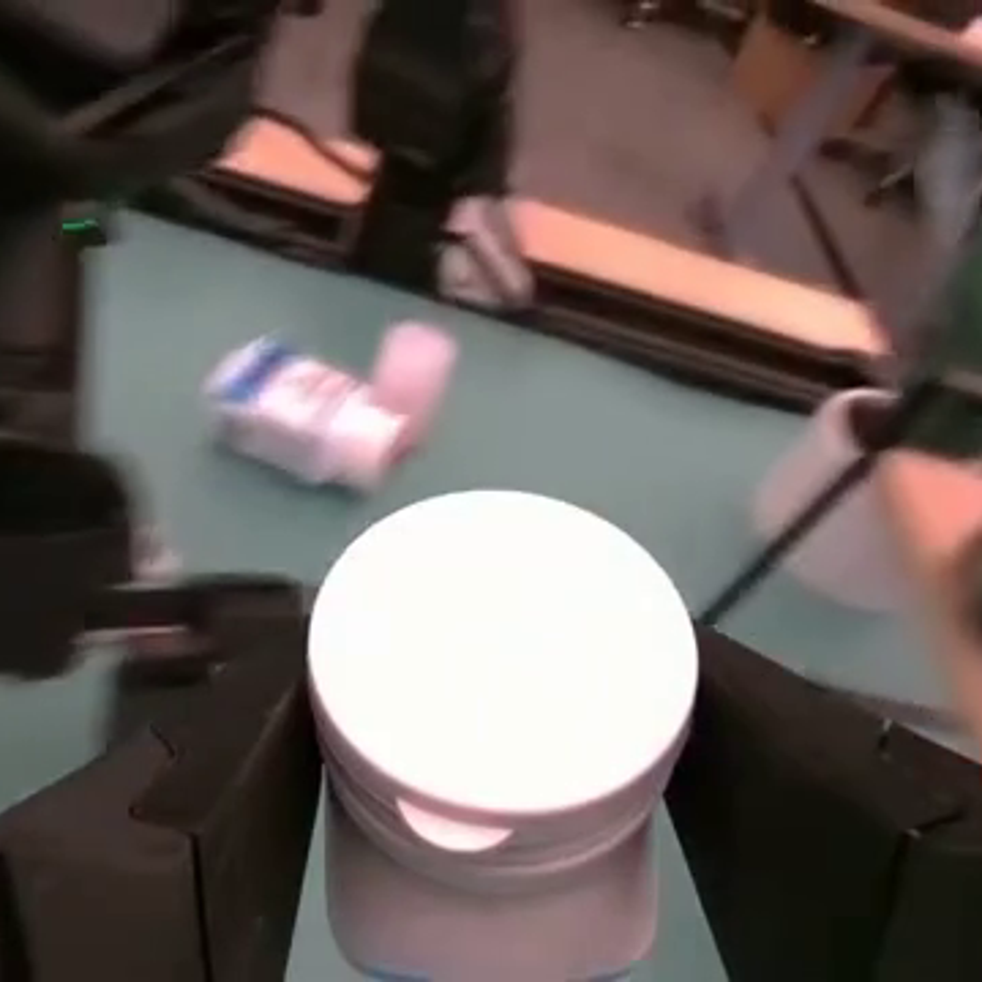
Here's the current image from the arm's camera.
How big is the small white-capped bottle at (301, 418) along its longest side, in mm? No need to be exact. Answer in a sentence.
Answer:
At its longest, the small white-capped bottle at (301, 418) measures roughly 91 mm.
Would a 28 mm slot accommodate the small white-capped bottle at (301, 418) widthwise? Return a boolean.
Answer:
False
